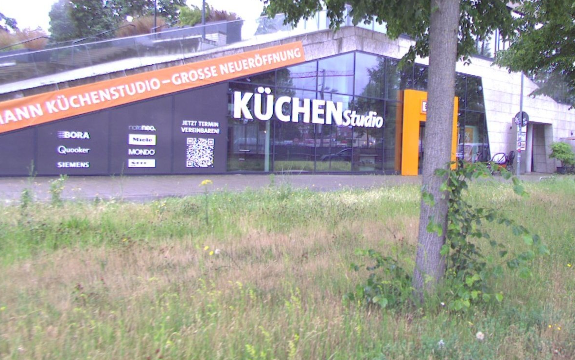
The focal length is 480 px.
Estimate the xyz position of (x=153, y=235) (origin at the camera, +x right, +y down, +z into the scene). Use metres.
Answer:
(-1.67, 0.66, 6.32)

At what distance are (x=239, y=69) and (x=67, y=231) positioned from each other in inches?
502

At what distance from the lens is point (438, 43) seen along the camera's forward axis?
3827 mm

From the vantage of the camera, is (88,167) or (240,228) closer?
(240,228)

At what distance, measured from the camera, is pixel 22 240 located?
5.65 meters

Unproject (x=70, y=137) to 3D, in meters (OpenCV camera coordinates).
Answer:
(-6.54, -1.26, 15.30)

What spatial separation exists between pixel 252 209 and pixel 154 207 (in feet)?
5.23

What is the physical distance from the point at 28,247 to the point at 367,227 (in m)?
4.15

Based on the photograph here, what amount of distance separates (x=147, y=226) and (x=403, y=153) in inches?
702

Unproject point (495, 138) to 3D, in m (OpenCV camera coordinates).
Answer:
(12.44, -2.36, 27.82)

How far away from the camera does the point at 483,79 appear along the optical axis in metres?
26.7

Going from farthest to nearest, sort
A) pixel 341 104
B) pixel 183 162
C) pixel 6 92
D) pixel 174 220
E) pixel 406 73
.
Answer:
pixel 406 73, pixel 341 104, pixel 183 162, pixel 6 92, pixel 174 220

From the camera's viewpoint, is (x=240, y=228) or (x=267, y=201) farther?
(x=267, y=201)

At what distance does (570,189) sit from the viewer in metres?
13.7

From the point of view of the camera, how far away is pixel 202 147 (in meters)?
17.5

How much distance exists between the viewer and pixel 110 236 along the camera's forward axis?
6085 mm

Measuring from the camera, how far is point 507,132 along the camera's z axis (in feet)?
93.9

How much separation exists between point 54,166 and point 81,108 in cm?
186

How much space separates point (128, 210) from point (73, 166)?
29.8ft

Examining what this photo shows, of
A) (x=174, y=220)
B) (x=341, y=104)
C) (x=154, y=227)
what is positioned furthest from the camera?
(x=341, y=104)

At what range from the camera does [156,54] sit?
20.8 metres

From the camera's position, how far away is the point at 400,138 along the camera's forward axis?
23.0 m
